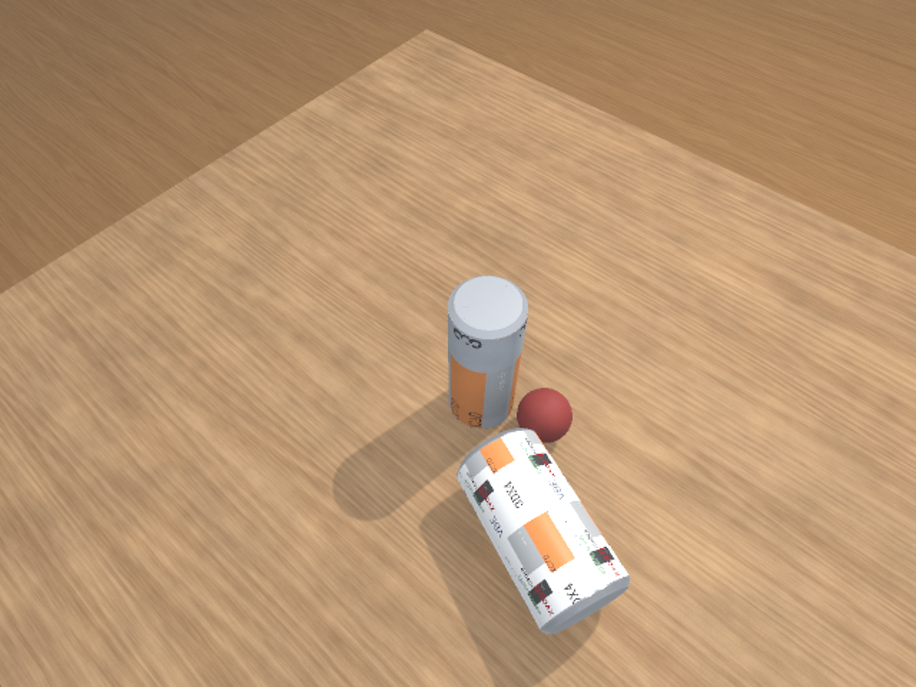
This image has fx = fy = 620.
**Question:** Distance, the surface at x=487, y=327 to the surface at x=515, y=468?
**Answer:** ~9.7 cm

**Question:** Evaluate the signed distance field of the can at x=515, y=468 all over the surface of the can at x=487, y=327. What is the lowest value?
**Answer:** ~3.0 cm

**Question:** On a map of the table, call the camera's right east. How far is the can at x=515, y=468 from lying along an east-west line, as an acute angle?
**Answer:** ~62 deg

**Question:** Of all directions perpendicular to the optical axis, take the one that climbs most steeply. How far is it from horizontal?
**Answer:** ~34 deg

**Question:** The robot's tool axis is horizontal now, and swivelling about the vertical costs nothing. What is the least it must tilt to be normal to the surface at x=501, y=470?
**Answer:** ~71 deg

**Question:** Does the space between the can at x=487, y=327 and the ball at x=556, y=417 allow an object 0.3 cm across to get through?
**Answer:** yes

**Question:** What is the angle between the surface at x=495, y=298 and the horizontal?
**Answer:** ~0 deg

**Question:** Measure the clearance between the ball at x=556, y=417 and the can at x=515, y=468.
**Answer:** ~0.6 cm

